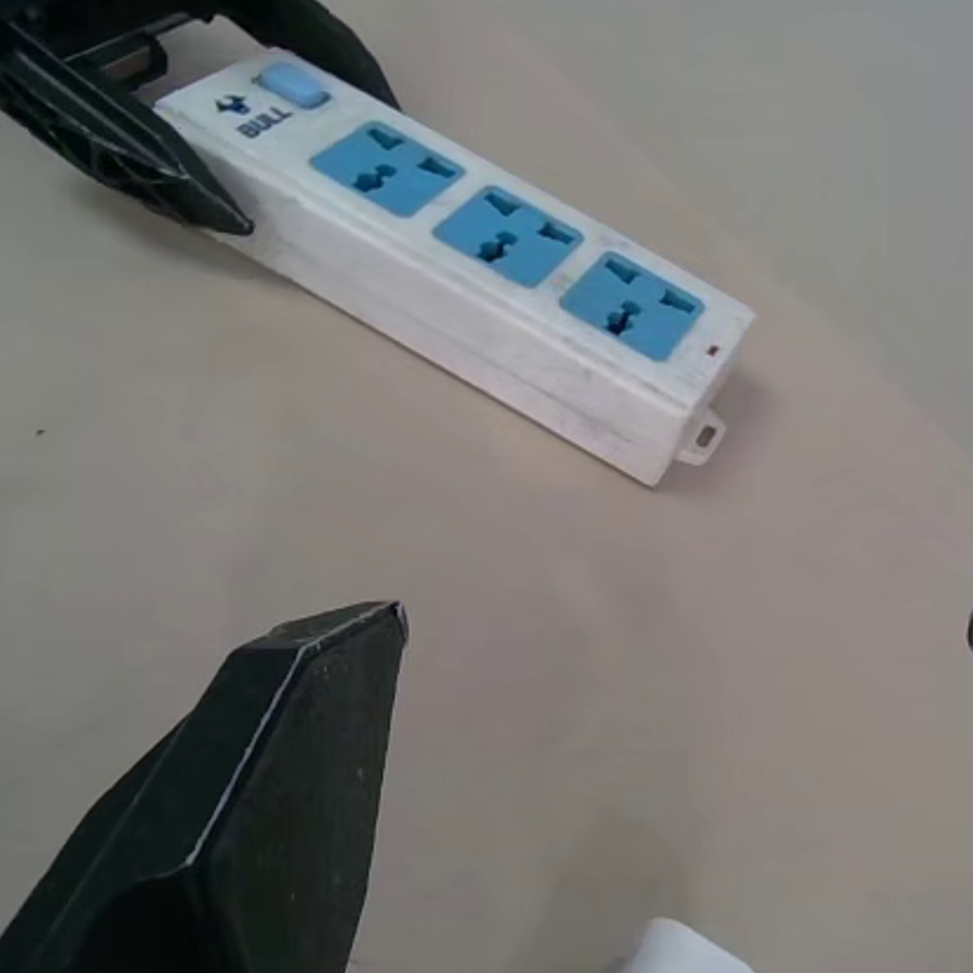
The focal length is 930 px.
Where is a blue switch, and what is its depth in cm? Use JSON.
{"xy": [283, 78], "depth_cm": 26.7}
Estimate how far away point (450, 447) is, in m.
0.252
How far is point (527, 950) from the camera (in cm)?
18.2
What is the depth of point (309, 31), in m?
0.281
